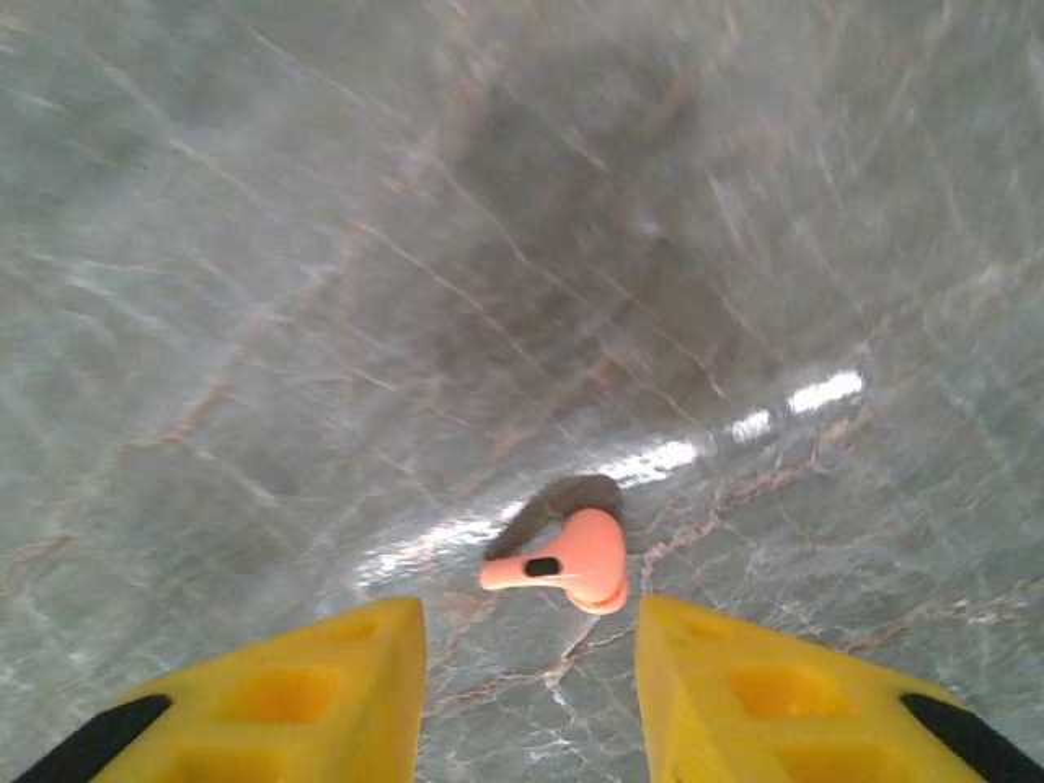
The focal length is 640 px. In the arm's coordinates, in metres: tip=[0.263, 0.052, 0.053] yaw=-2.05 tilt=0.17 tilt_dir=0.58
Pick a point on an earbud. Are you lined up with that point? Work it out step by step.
Earbud: pixel (584, 561)
Going straight down, the gripper lands at: (558, 492)
Gap right in the image: about 0.006 m
Gap up in the image: about -0.008 m
Image right, in the arm's axes = (cos(yaw), sin(yaw)) = (cos(-2.05), sin(-2.05)) = (-0.461, -0.887)
Image up, in the arm's axes = (-sin(yaw), cos(yaw)) = (0.887, -0.461)
Move = gap right * image right + gap up * image up = 0.006 * (-0.461, -0.887) + (-0.008) * (0.887, -0.461) = (-0.010, -0.002) m
New position = tip + move = (0.263, 0.052) + (-0.010, -0.002) = (0.253, 0.050) m
Length of the move = sqrt((-0.010)^2 + (-0.002)^2) = 0.010 m
Lined up (within 0.02 m)? 0.010 < 0.02, so yes
